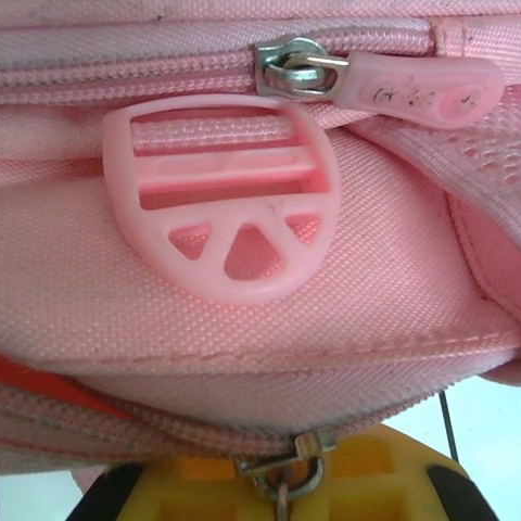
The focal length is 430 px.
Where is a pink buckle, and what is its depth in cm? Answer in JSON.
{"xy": [305, 162], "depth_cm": 6.7}
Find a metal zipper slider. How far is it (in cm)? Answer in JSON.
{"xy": [440, 92], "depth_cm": 7.2}
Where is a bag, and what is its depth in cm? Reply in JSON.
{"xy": [266, 279], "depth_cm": 5.9}
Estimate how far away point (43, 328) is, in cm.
5.3
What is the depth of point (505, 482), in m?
0.22
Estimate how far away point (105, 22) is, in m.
0.06
